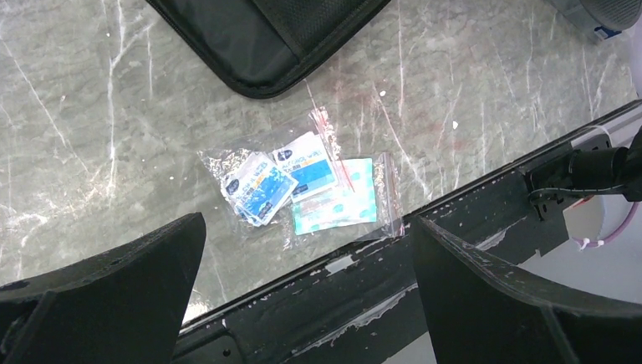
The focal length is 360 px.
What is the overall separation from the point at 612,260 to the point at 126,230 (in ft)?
2.165

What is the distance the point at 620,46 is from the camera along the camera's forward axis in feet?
1.987

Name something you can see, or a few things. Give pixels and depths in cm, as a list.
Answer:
- teal packet (339, 197): 35.7 cm

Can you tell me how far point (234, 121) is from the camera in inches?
12.90

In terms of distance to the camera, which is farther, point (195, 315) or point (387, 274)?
point (387, 274)

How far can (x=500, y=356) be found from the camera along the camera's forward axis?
2.95 inches

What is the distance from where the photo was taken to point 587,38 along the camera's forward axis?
0.567 m

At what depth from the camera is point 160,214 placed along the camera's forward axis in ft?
0.975

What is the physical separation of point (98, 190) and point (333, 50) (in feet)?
0.750

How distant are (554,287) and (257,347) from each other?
29.3 centimetres

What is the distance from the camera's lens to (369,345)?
1.186 feet

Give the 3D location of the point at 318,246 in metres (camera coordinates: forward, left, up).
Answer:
(0.353, 0.002, -0.063)

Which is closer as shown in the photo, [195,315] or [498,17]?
[195,315]

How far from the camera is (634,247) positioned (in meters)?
0.573

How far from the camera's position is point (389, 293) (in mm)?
380

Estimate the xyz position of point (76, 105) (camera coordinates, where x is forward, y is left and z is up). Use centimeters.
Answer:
(27.8, 19.0, 6.0)

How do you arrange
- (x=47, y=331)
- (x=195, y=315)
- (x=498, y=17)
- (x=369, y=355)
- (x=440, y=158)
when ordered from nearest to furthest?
(x=47, y=331), (x=195, y=315), (x=369, y=355), (x=440, y=158), (x=498, y=17)

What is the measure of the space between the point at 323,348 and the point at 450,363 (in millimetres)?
263
